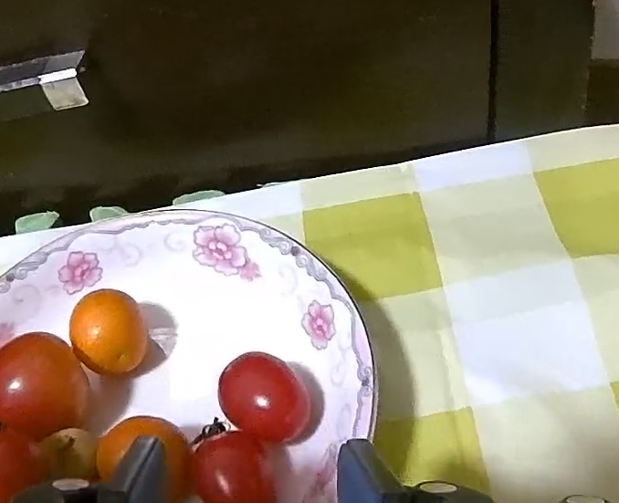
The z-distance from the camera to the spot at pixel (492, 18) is 28 centimetres.
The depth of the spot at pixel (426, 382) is 25 centimetres.
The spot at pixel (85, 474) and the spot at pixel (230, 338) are 8 centimetres apart.
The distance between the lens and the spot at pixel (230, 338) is 27 centimetres.
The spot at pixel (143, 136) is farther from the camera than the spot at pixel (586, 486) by 11 centimetres.
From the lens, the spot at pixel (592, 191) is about 30 centimetres away.
